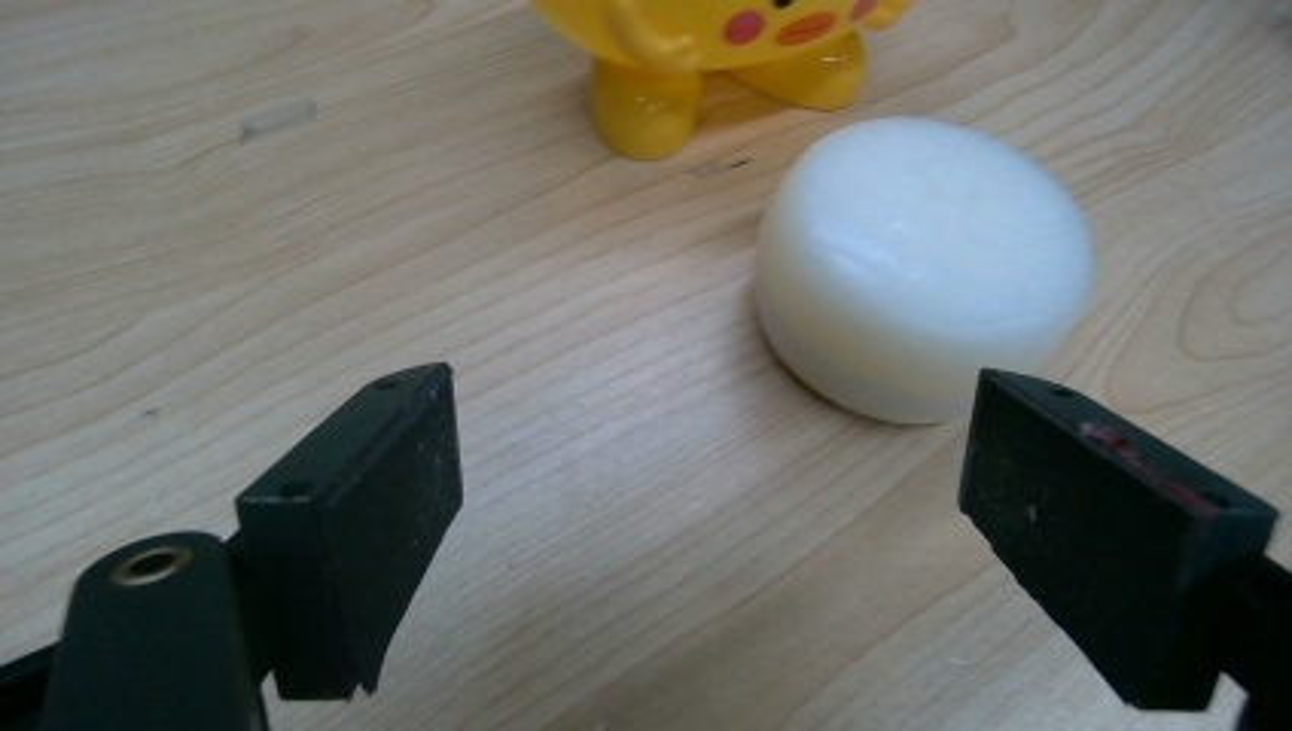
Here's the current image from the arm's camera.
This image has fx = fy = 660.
Question: Suppose the image were accidentally flipped top-to-bottom. On which side of centre would the round white puck-shaped block seen at column 921, row 257 then be, left or right?
Answer: right

Question: If this photo were flipped top to bottom, which half would the round white puck-shaped block seen at column 921, row 257 appear in, right or left?
Answer: right

